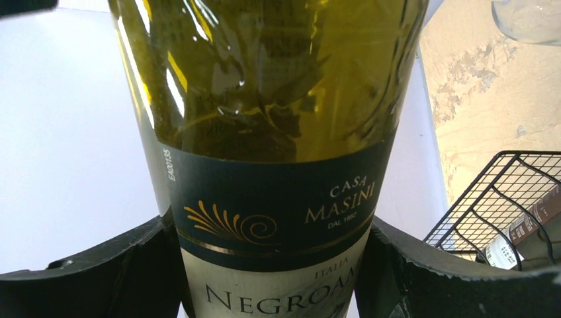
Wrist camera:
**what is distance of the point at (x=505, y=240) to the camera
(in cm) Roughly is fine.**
32 cm.

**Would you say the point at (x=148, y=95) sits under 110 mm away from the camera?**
Yes.

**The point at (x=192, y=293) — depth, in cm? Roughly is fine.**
9 cm.

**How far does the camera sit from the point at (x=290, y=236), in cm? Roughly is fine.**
7 cm.

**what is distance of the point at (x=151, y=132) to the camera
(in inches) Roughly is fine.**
3 in.

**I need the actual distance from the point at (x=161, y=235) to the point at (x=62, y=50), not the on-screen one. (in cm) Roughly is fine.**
65 cm.

